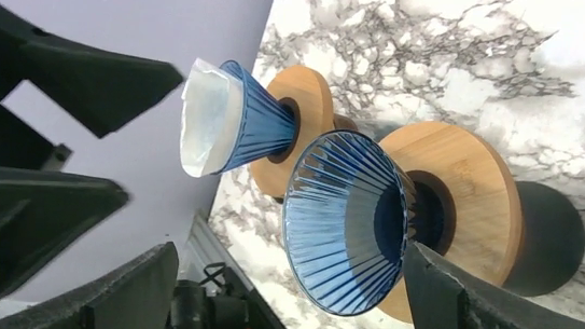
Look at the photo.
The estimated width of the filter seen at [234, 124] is one hundred four millimetres.
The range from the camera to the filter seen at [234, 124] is three hundred eleven millimetres.
